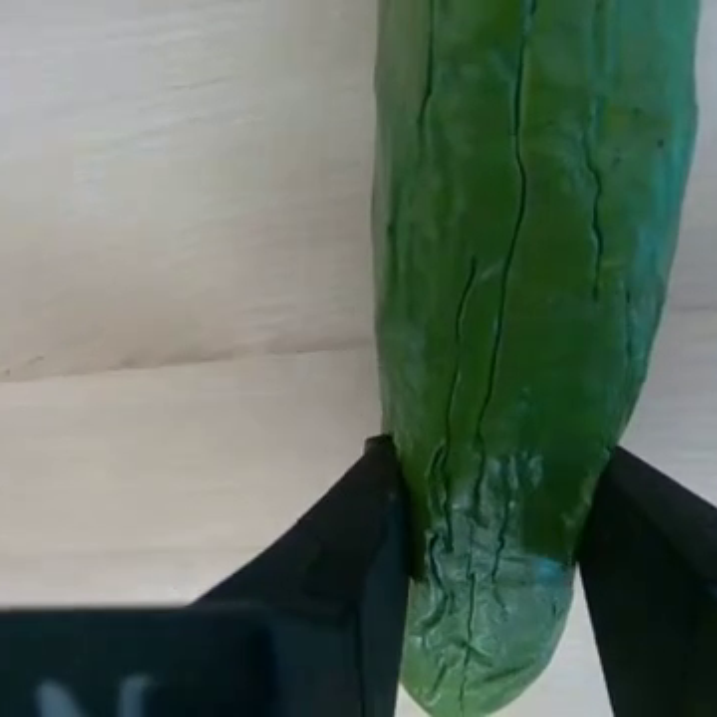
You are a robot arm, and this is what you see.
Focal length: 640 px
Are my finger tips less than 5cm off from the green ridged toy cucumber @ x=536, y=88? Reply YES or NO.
NO
